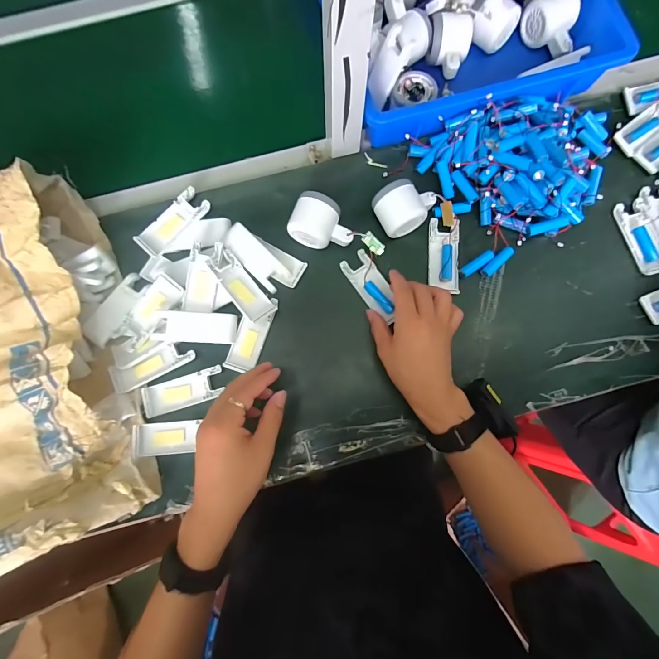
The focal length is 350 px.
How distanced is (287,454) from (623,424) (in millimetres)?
579

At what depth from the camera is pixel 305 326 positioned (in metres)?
0.468

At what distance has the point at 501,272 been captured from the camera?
1.547ft

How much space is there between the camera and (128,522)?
41.4cm

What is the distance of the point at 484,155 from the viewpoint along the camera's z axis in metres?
0.457

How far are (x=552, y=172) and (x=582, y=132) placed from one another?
0.136 metres

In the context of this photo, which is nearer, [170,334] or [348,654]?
[348,654]

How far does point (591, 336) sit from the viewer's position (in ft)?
1.496

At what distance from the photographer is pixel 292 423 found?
446 mm

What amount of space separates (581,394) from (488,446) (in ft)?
0.570

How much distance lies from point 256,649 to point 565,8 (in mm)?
855

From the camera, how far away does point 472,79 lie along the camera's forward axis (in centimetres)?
53.8

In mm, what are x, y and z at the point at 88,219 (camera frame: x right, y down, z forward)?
(-337, -154, 484)

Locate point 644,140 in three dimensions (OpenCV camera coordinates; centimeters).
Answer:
(45.6, -27.3, 50.1)

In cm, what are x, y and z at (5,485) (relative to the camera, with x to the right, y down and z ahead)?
(-39.0, 18.8, 41.7)

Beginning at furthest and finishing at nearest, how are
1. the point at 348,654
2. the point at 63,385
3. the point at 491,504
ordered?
the point at 63,385 → the point at 491,504 → the point at 348,654

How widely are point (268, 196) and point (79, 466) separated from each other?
425 millimetres

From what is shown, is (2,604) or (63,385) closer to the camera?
(63,385)

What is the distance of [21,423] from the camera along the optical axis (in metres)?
0.419

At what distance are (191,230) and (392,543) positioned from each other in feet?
1.607

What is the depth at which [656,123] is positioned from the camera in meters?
0.498

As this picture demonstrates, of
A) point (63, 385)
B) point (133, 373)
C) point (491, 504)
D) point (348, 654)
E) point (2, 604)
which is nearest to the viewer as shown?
point (348, 654)

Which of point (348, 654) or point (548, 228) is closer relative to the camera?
point (348, 654)
